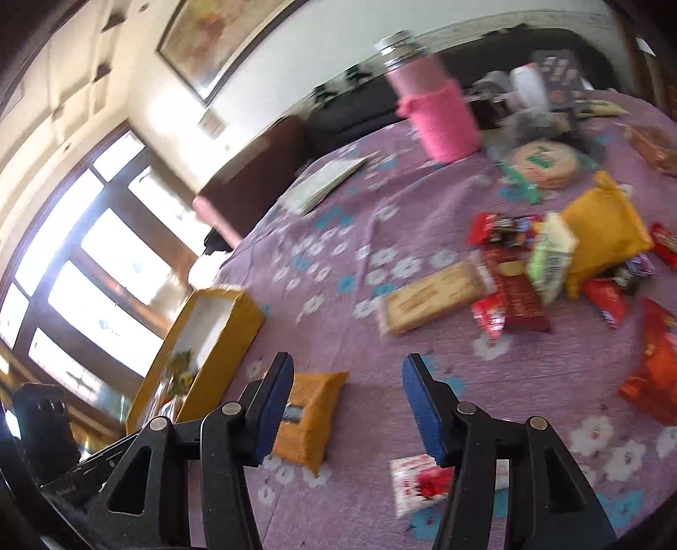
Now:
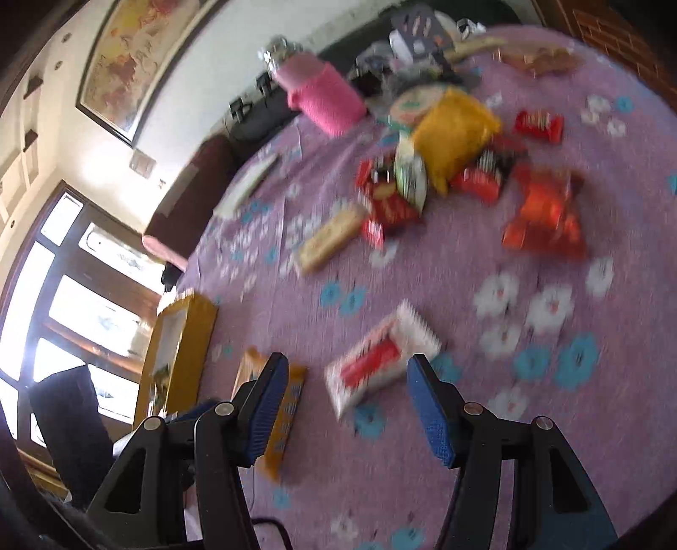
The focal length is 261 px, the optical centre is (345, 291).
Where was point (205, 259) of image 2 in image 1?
[259, 250]
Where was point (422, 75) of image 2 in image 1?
[550, 127]
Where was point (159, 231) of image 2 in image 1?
[214, 194]
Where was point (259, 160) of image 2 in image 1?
[340, 157]
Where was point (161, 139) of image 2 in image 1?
[237, 105]
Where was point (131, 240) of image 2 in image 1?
[183, 193]
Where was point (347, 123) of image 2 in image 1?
[458, 152]
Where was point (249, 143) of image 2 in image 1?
[326, 133]
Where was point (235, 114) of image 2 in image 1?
[318, 100]
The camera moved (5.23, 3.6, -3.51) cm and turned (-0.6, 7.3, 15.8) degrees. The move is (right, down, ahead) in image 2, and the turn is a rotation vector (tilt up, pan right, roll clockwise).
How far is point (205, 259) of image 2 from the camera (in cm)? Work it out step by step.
Same point in image 1: (259, 250)
Lens distortion: too large to triangulate
Estimated depth ≈ 44.4 cm
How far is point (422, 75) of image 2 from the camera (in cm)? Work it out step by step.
Same point in image 1: (550, 127)
Lens distortion: too large to triangulate
Estimated depth ≈ 24.4 cm
